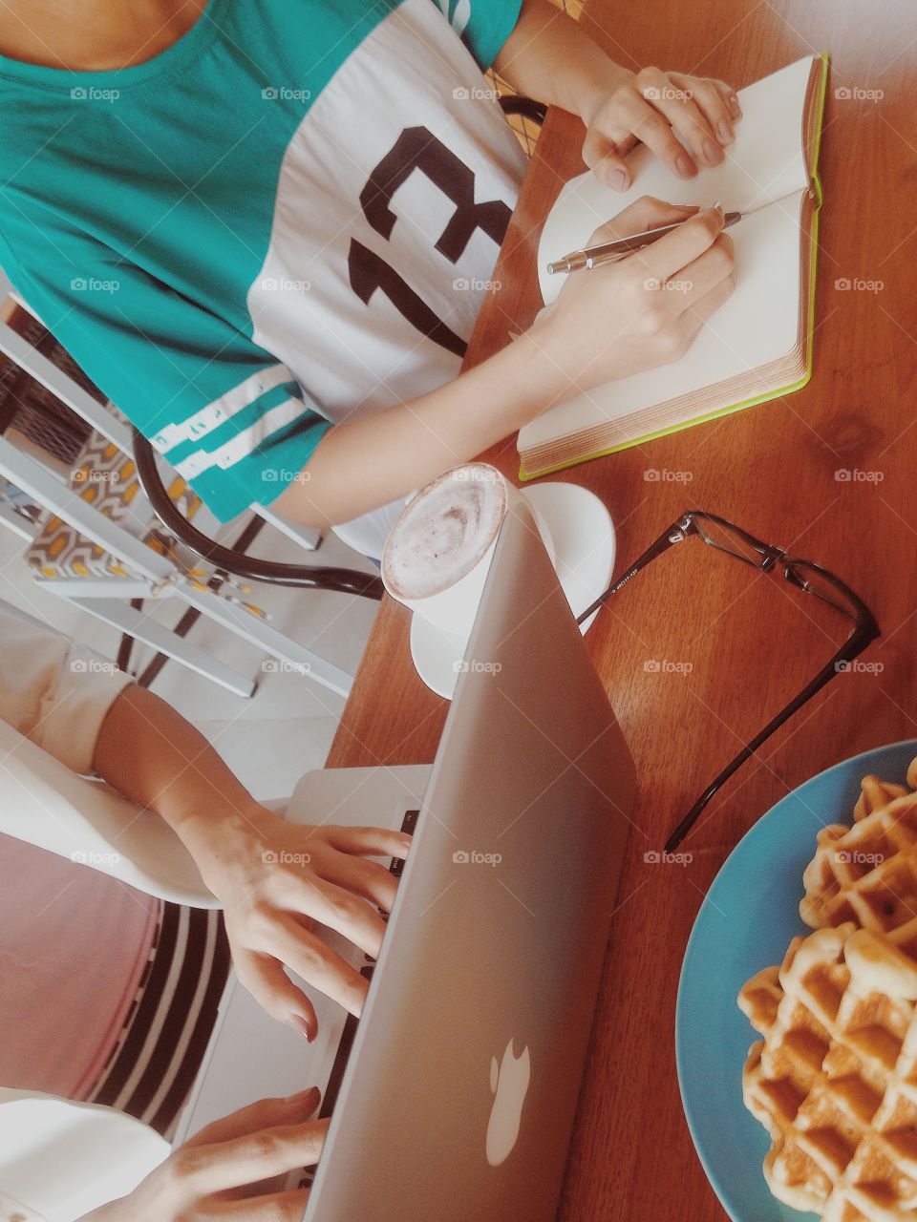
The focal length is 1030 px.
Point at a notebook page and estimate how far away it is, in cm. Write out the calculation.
Pixel: (716, 340)
Endpoints: (521, 448), (804, 193)
Size in the image = sqrt((804 - 521)^2 + (448 - 193)^2) = 381 px
Physical size: about 18.8 cm
Depth = focal length * physical size / size in the image = 1030 * 18.8 / 381 = 50.8 cm
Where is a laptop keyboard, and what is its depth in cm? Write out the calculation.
Pixel: (368, 974)
Endpoints: (324, 1116), (413, 811)
Size in the image = sqrt((413 - 324)^2 + (1116 - 811)^2) = 318 px
Physical size: about 13.8 cm
Depth = focal length * physical size / size in the image = 1030 * 13.8 / 318 = 44.7 cm
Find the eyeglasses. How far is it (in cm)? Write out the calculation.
Pixel: (765, 563)
Endpoints: (682, 840), (746, 532)
Size in the image = sqrt((746 - 682)^2 + (840 - 532)^2) = 315 px
Physical size: about 13.8 cm
Depth = focal length * physical size / size in the image = 1030 * 13.8 / 315 = 45.1 cm
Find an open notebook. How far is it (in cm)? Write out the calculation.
Pixel: (760, 292)
Endpoints: (533, 475), (826, 57)
Size in the image = sqrt((826 - 533)^2 + (475 - 57)^2) = 510 px
Physical size: about 26.0 cm
Depth = focal length * physical size / size in the image = 1030 * 26.0 / 510 = 52.5 cm
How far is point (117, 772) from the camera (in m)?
0.609
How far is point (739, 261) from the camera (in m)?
0.514
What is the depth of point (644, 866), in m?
0.435
